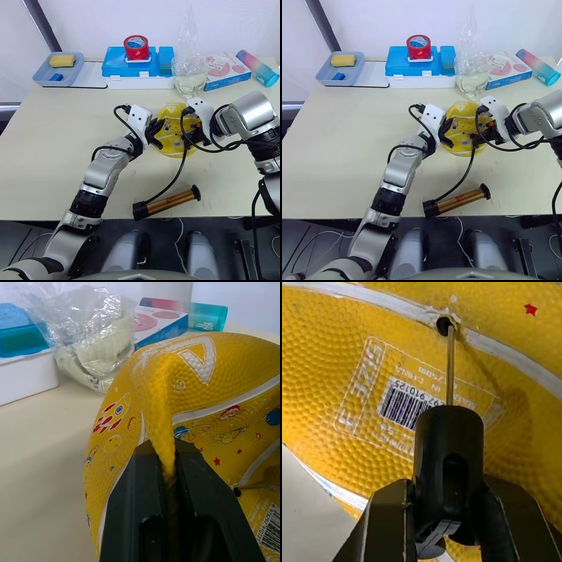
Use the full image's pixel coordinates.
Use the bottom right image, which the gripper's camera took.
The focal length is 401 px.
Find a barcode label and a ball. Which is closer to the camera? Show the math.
Barcode label: at (410, 396), depth: about 12.9 cm
Ball: at (556, 427), depth: about 9.8 cm
Comparison: 9.8 < 12.9
Closer: ball
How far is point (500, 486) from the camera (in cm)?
9.2
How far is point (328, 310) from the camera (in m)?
0.12
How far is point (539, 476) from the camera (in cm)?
10.0
